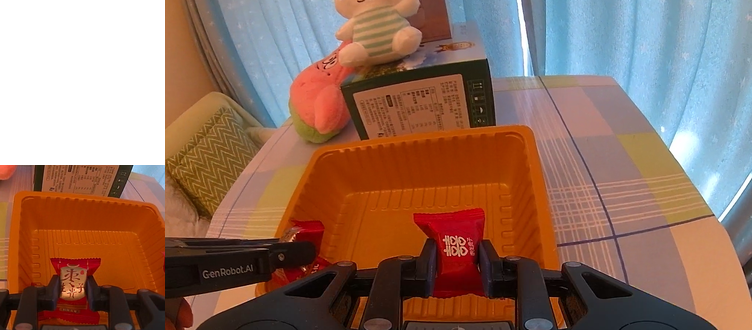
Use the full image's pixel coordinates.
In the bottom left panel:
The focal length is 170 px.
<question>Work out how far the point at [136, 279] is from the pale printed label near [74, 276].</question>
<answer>7.0 in.</answer>
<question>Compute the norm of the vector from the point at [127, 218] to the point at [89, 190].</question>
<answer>4.0 in.</answer>
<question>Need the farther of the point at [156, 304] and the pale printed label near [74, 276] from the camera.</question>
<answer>The pale printed label near [74, 276].</answer>
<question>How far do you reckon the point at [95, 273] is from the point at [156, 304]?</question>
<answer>7.5 in.</answer>
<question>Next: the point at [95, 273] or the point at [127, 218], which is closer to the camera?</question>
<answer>The point at [95, 273].</answer>
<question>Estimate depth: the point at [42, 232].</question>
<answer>11.5 in.</answer>
